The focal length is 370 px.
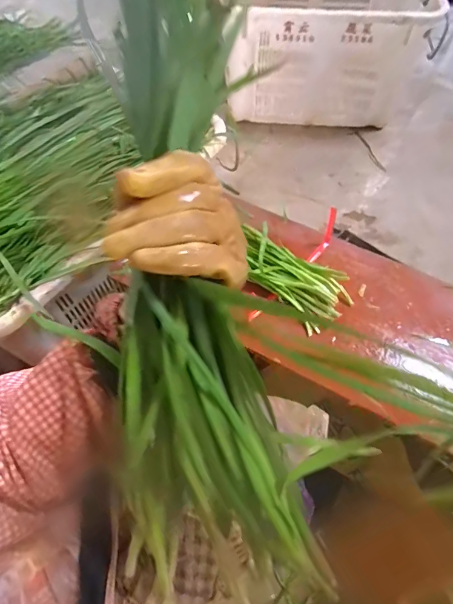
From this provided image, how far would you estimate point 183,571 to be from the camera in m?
0.330

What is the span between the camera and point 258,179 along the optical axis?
131.2 cm

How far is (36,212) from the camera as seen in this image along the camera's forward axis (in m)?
0.686

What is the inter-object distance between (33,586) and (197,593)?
0.149m

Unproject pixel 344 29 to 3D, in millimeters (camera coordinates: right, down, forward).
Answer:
(354, -810, 1190)

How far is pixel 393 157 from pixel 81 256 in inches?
47.59

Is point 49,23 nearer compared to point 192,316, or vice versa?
point 192,316

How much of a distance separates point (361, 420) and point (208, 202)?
1.886 ft

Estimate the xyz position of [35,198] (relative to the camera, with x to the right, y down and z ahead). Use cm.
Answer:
(-35.6, -19.0, 70.7)

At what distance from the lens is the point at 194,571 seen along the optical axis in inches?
13.04

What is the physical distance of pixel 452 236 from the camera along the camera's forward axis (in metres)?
1.152

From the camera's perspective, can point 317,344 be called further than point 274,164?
No

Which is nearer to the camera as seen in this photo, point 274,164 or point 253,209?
point 253,209

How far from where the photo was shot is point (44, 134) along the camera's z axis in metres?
0.775

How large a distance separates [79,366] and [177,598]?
249 millimetres

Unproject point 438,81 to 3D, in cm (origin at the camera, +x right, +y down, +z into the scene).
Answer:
(89.6, -92.0, 164.9)

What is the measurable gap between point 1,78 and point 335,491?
1.863 meters

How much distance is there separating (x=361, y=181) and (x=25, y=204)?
104.9cm

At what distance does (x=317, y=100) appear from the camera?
1.377m

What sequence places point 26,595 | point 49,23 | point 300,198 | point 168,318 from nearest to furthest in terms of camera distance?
point 168,318
point 26,595
point 300,198
point 49,23

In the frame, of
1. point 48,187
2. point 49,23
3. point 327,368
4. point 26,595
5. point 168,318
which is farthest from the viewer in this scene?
point 49,23

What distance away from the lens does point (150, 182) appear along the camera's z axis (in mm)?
205

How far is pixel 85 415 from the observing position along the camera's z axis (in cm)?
27.5
